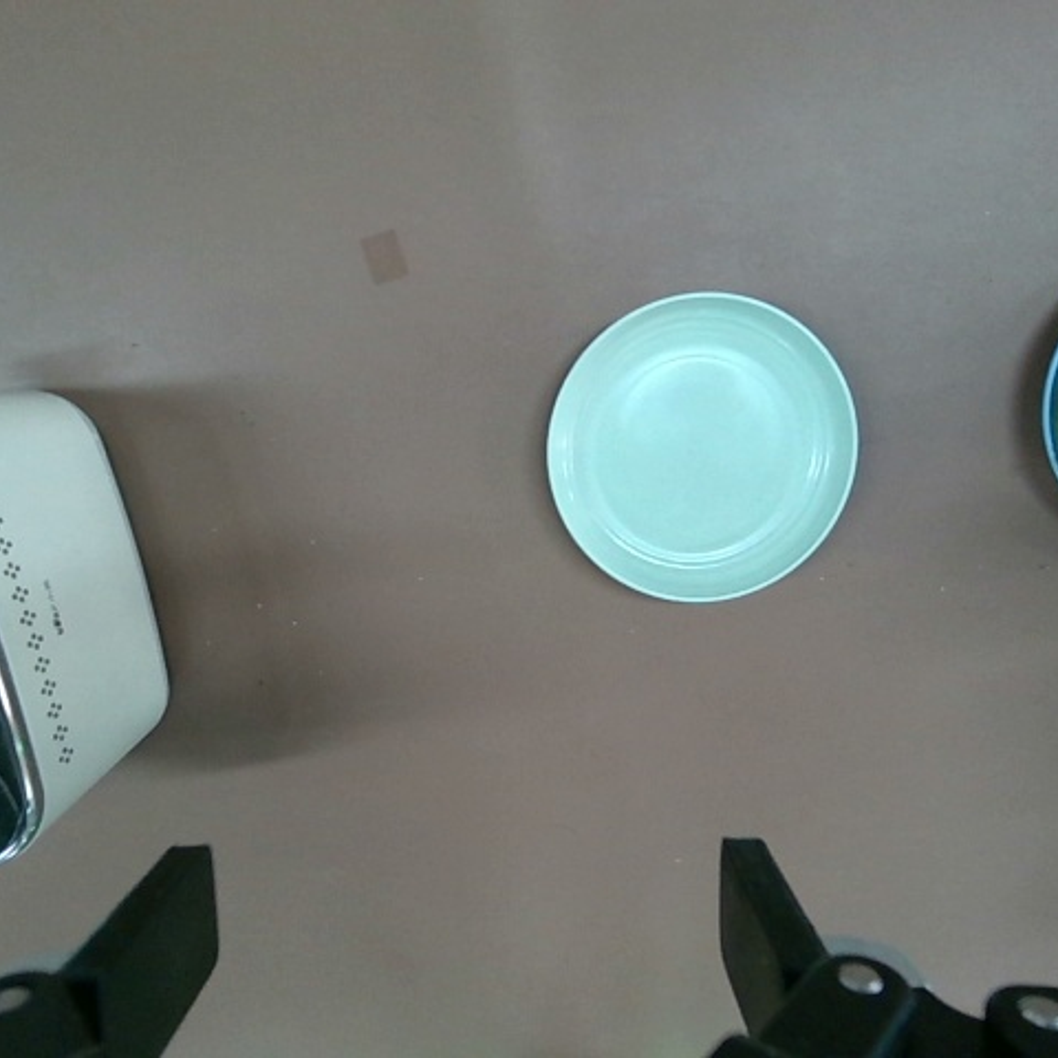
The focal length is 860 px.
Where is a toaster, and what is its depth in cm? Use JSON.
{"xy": [38, 618], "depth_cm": 45.4}
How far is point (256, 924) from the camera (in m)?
0.647
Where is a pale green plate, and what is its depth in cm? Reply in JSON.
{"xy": [702, 444], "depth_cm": 56.2}
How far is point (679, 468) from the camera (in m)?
0.565
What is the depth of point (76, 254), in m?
0.550
